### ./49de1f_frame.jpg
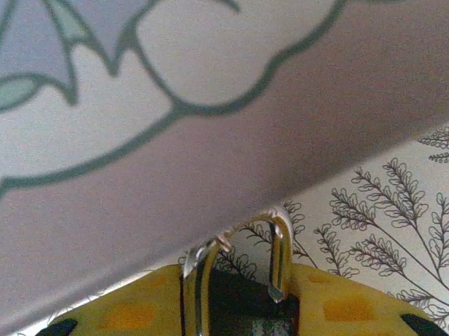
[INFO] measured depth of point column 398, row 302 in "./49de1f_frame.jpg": 68 millimetres
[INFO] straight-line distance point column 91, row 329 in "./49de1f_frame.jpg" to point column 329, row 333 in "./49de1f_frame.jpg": 49 millimetres
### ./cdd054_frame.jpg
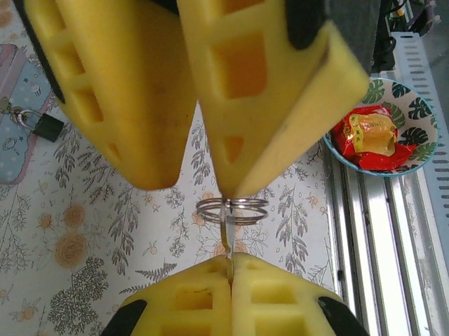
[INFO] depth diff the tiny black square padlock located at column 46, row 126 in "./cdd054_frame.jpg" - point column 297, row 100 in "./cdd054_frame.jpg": 328 millimetres
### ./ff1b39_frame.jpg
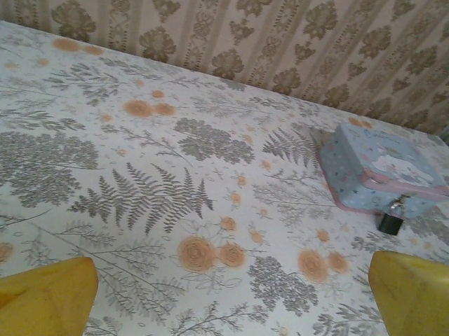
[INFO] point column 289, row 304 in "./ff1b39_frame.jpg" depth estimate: 293 millimetres
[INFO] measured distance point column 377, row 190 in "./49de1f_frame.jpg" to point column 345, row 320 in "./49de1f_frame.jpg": 44 millimetres
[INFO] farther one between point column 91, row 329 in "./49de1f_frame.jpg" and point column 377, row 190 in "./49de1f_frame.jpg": point column 377, row 190 in "./49de1f_frame.jpg"
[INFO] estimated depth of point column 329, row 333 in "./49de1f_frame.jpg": 62 millimetres
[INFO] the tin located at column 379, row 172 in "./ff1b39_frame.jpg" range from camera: 393 millimetres
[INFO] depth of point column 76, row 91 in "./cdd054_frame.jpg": 74 millimetres
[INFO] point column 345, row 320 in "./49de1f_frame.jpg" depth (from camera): 67 millimetres
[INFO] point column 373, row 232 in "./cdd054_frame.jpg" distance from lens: 307 millimetres
